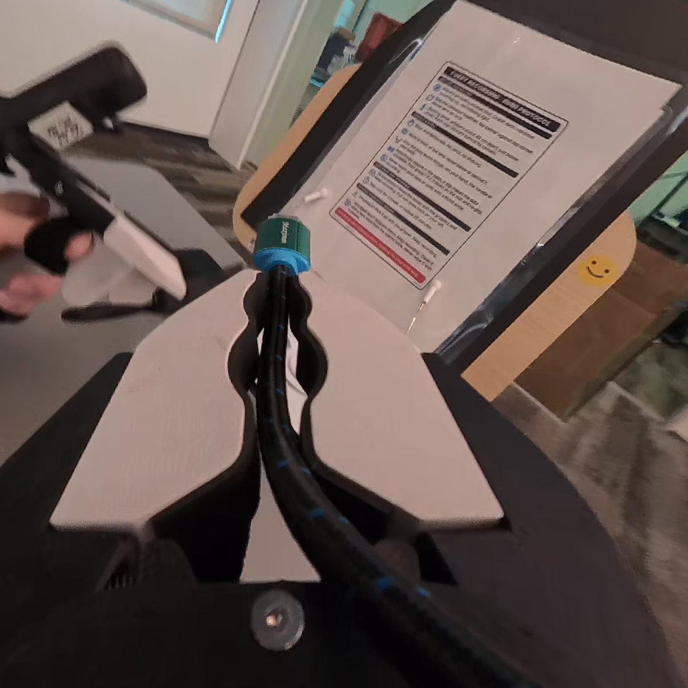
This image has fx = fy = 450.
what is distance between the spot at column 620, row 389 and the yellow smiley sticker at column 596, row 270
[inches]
around 152.3 in
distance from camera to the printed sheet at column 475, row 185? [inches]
around 15.9 in
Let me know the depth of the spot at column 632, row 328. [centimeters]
around 243.4 cm
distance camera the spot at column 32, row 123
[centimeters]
around 25.3 cm
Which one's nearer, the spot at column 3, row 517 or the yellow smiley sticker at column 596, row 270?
the spot at column 3, row 517
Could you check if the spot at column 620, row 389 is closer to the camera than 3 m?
no
